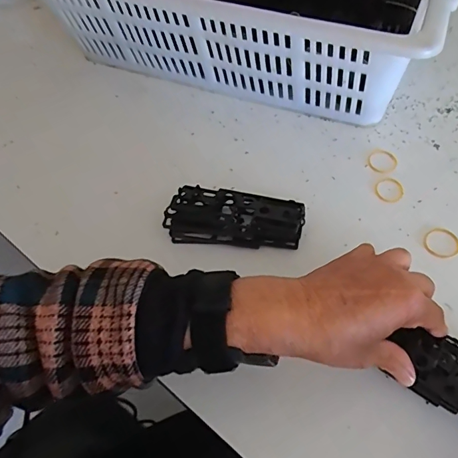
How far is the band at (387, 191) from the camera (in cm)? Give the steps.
Opposite edges: (373, 190), (404, 190)
True size: about 3.1 cm
Size in the image = 404 - 373 = 31 px
Focal length: about 430 px
Depth = focal length * true size / size in the image = 430 * 3.1 / 31 = 43.0 cm
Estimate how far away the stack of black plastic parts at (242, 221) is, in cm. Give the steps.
Opposite edges: (164, 212), (305, 222)
True size: about 13.5 cm
Size in the image = sqrt((305 - 164)^2 + (222 - 212)^2) = 141 px
Depth = focal length * true size / size in the image = 430 * 13.5 / 141 = 41.2 cm
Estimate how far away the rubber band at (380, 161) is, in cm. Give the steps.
Opposite edges: (366, 161), (398, 161)
True size: about 3.4 cm
Size in the image = 398 - 366 = 32 px
Depth = focal length * true size / size in the image = 430 * 3.4 / 32 = 45.7 cm
